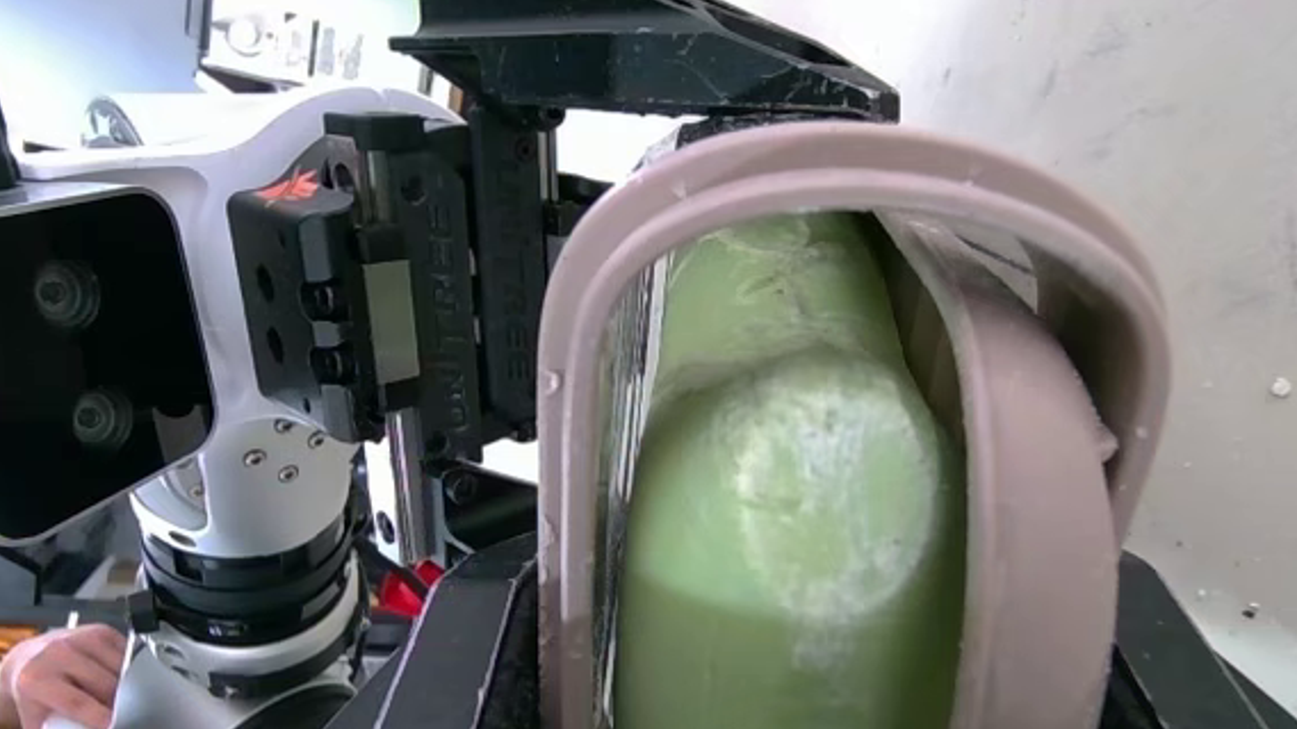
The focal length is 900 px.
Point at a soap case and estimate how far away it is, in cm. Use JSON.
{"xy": [1063, 279], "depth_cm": 6.0}
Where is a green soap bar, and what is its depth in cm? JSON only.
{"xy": [796, 529], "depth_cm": 5.8}
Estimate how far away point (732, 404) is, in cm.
6.2
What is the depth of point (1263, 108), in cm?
10.7
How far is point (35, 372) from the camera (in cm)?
11.7
